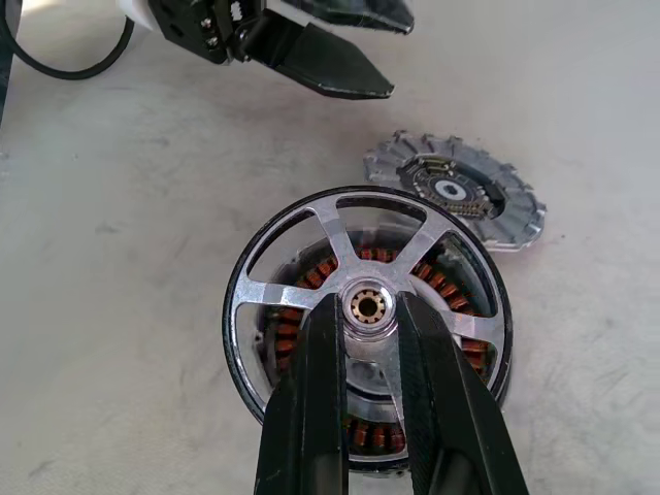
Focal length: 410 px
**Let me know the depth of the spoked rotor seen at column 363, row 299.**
9.9cm

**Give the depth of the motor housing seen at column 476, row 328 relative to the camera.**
10.7cm

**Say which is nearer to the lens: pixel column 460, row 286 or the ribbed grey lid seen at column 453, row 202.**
Pixel column 460, row 286

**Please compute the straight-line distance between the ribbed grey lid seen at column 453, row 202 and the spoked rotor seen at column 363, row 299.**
11.6cm

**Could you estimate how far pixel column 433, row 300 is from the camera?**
12.4cm

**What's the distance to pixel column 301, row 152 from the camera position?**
23.8cm

